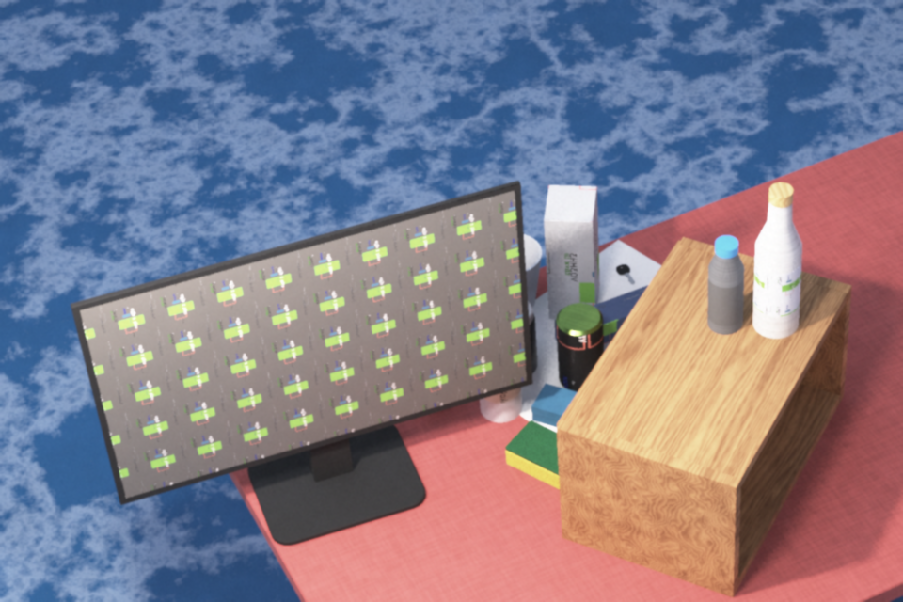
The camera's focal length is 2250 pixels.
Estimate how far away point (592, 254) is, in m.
3.235
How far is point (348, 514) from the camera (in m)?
3.066
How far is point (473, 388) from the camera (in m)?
3.083
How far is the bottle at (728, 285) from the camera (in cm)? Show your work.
Actual span: about 4.5 cm
Edge pixels: (708, 285), (743, 285)
Span in pixels = 743 - 708 = 35 px
Depth = focal length * actual span / span in pixels = 2250 * 4.5 / 35 = 289.3 cm
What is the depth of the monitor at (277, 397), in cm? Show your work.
Actual span: about 58.4 cm
Edge pixels: (106, 445), (528, 328)
Span in pixels = sqrt((528 - 106)^2 + (445 - 328)^2) = 438 px
Depth = focal length * actual span / span in pixels = 2250 * 58.4 / 438 = 300.0 cm
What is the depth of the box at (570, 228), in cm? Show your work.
Actual span: about 17.7 cm
Edge pixels: (569, 187), (573, 303)
Span in pixels = sqrt((573 - 569)^2 + (303 - 187)^2) = 116 px
Depth = focal length * actual span / span in pixels = 2250 * 17.7 / 116 = 343.3 cm
